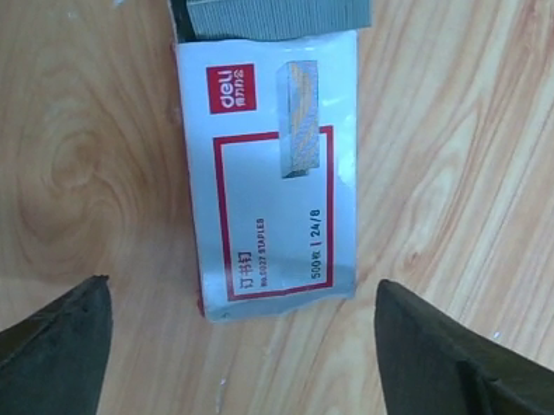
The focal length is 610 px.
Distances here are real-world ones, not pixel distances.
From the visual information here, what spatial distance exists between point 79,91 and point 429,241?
0.10 metres

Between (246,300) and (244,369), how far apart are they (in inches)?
1.32

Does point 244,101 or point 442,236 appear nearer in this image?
point 244,101

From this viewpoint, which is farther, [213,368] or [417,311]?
[213,368]

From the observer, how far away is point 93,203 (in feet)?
0.47

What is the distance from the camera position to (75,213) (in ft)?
0.47

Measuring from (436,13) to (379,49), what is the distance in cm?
1.5

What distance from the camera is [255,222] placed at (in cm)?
14.0

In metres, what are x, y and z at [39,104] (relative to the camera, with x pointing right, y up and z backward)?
(-0.053, 0.023, -0.132)

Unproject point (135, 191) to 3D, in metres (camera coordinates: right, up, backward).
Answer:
(-0.034, 0.004, -0.144)

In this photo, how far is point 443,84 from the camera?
149 mm

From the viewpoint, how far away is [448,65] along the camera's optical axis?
147 millimetres

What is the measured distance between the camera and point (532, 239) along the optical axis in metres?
0.17

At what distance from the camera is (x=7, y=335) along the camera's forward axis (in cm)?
9.7

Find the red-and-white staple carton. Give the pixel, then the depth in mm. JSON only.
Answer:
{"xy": [279, 180], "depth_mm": 137}

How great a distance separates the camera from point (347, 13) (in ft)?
0.40

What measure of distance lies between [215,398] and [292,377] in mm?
23

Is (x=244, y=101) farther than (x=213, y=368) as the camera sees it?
No
